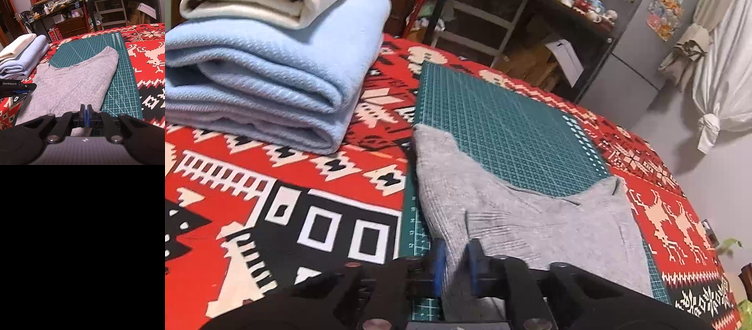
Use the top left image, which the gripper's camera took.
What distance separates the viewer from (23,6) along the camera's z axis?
65.25 inches

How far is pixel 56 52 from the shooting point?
0.468 meters

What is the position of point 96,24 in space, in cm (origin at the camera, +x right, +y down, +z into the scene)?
(20.5, -83.8, 139.8)

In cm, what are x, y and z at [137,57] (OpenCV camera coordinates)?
(15.1, -6.8, 26.5)

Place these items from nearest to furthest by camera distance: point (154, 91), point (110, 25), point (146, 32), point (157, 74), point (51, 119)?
1. point (51, 119)
2. point (154, 91)
3. point (157, 74)
4. point (146, 32)
5. point (110, 25)

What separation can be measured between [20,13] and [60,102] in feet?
8.778

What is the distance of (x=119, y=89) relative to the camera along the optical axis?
0.680ft

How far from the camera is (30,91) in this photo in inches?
10.79

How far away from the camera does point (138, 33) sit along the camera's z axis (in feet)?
1.238

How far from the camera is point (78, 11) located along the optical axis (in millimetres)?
1411

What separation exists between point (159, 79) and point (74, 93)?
18.3cm

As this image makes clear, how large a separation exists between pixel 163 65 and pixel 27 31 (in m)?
2.026

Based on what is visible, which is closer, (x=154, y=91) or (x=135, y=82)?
(x=154, y=91)

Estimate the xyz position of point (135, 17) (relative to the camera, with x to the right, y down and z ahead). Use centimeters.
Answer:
(74.8, -91.6, 118.1)

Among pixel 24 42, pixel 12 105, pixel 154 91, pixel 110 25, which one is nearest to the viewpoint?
pixel 154 91

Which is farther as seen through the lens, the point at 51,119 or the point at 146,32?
the point at 146,32

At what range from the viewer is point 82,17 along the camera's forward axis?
140.6cm

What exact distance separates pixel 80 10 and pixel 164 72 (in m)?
1.619

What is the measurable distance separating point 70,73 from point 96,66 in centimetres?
7.2

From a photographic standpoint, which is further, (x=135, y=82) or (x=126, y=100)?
(x=135, y=82)

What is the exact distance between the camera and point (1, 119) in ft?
0.844

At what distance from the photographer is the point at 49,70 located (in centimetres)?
31.9

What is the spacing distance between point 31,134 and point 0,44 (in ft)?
5.966
